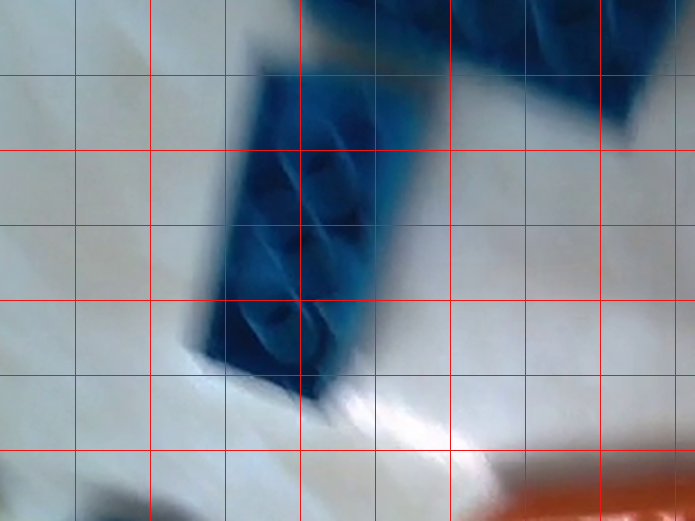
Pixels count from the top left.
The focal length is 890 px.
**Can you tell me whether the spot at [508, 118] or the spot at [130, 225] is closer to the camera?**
the spot at [508, 118]

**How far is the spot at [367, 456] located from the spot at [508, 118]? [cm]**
8.3 cm

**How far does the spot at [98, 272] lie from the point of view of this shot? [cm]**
21.8 cm

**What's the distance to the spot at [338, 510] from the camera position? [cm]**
21.2 cm

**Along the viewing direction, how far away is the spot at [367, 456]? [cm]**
20.5 cm

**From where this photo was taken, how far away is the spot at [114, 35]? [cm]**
20.1 cm

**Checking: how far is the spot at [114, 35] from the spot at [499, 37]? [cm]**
9.0 cm

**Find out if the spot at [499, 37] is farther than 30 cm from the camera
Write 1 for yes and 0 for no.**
0

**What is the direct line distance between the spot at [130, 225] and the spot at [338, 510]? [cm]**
8.2 cm

